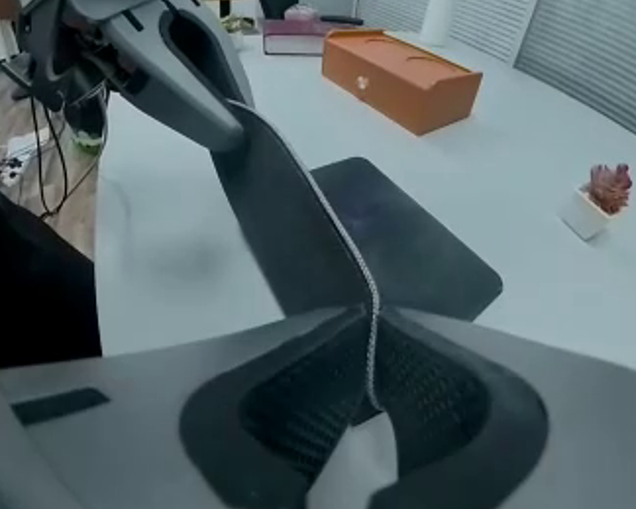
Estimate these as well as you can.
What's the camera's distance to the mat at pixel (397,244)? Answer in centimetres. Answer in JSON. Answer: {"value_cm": 25.2}
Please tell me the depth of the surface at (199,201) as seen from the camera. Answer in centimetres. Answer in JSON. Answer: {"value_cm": 27.5}
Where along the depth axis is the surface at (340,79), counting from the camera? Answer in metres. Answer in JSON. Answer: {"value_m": 0.432}
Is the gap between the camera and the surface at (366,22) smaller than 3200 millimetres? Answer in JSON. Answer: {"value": true}
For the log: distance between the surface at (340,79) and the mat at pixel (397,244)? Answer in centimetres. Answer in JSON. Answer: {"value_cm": 33.4}
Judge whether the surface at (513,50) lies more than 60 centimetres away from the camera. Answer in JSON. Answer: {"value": true}
